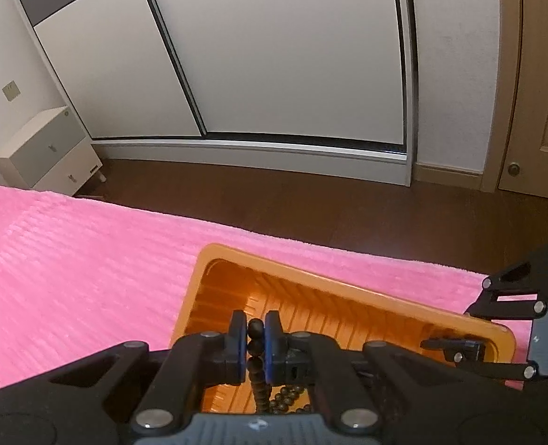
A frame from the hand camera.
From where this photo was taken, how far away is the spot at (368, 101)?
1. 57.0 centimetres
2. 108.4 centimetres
2.
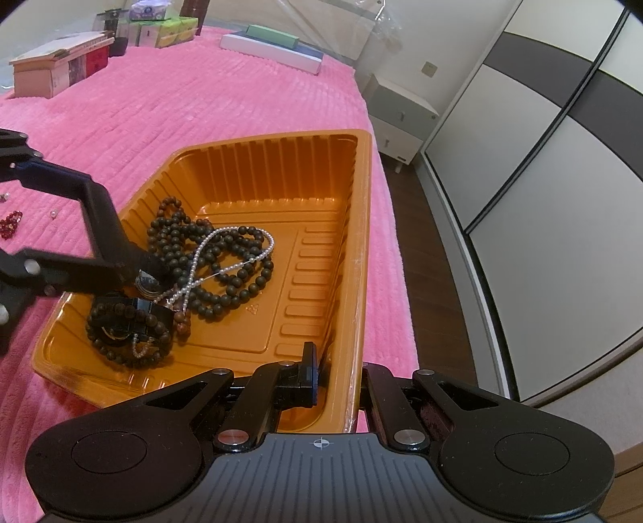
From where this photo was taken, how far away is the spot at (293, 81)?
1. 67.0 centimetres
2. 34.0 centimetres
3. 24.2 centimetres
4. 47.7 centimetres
1.
